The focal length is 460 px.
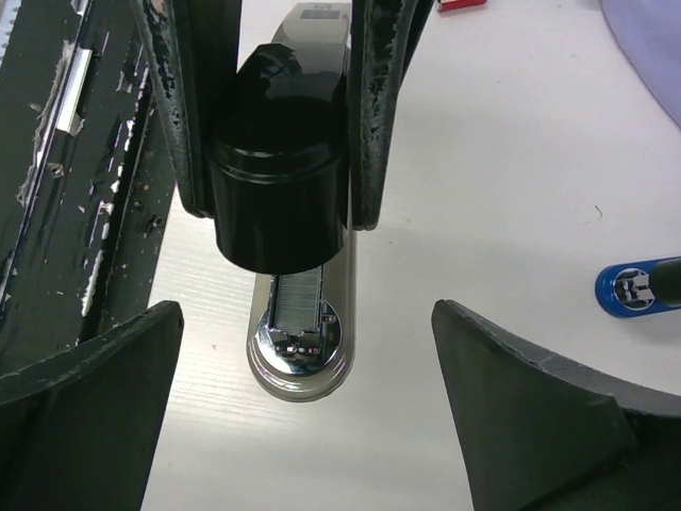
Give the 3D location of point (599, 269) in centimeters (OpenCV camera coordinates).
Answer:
(18.1, 1.0, 33.4)

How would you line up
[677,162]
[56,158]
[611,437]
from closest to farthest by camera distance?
[611,437] < [56,158] < [677,162]

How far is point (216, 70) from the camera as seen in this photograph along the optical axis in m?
0.089

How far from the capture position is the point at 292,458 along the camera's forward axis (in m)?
0.300

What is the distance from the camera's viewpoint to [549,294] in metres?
0.329

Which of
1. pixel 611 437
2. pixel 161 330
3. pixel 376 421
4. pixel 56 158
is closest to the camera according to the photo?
pixel 611 437

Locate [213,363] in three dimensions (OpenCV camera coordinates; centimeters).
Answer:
(-8.7, 7.4, 30.9)

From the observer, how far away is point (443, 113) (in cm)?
35.1

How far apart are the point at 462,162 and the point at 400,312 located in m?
0.120

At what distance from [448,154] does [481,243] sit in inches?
2.74

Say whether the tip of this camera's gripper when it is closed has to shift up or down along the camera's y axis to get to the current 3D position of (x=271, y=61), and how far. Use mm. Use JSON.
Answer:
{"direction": "up", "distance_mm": 61}

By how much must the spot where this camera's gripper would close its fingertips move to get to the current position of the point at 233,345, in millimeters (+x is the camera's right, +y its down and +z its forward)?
(-62, 45, 163)

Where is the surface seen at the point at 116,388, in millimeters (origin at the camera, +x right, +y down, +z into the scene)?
(-49, 29, 97)

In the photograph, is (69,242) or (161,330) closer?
(161,330)

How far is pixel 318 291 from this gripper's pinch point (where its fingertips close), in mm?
12

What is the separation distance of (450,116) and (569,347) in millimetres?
185

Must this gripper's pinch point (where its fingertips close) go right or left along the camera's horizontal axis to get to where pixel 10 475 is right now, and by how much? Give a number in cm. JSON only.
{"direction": "left", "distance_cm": 3.6}

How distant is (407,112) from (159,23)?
0.977 ft

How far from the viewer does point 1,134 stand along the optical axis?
32.7cm

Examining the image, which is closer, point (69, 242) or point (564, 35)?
point (69, 242)

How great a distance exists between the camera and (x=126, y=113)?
339 mm

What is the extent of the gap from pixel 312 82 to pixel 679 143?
1.208 feet

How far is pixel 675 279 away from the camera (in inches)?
10.74

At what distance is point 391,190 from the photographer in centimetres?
33.8

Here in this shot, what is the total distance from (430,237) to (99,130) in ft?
0.850

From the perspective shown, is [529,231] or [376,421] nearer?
[376,421]

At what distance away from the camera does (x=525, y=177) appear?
13.55 inches
